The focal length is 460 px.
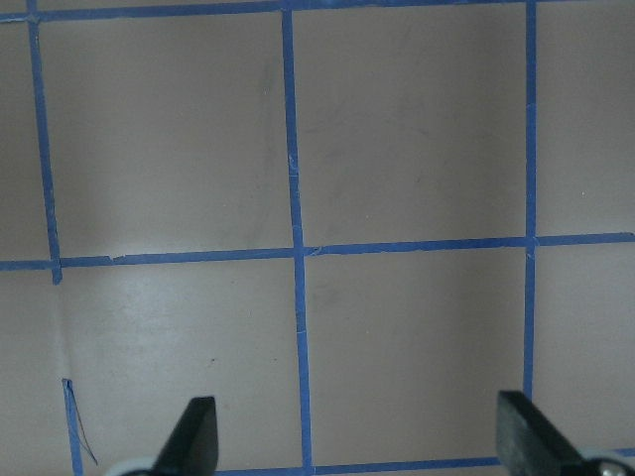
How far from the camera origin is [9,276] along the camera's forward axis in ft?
1.530

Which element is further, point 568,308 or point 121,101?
point 568,308

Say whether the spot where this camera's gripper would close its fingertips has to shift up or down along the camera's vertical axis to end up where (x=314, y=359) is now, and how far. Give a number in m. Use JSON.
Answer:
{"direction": "down", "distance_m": 0.070}

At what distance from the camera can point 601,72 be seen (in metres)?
0.455

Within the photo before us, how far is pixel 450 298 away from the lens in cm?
48.0

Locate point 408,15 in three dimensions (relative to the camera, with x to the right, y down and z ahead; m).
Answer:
(0.086, -0.215, 0.445)

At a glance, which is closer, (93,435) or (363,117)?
(363,117)

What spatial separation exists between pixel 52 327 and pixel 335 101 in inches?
14.55

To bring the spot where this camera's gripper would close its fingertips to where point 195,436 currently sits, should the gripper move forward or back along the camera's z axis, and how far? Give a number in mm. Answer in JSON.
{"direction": "back", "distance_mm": 39}

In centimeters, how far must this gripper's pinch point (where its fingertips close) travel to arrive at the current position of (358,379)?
34.2

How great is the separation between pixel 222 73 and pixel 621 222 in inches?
16.97

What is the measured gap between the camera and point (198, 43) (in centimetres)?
44.4

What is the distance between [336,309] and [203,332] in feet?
0.458

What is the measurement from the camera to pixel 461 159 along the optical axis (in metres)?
0.463

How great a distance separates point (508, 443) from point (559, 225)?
1.294ft

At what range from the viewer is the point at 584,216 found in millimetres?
473

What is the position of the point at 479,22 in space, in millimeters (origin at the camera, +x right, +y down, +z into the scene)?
(155, -210, 447)

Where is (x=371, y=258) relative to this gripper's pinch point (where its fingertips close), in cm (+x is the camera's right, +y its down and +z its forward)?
(4.1, -3.7, 31.3)

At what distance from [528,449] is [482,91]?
1.321ft

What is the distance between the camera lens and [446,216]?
47.0 centimetres

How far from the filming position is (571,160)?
1.527ft

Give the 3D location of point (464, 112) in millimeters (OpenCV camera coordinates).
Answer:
(144, -125, 457)

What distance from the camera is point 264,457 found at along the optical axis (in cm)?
49.6

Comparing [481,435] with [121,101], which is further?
[481,435]

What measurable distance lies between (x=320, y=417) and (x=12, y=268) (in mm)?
353
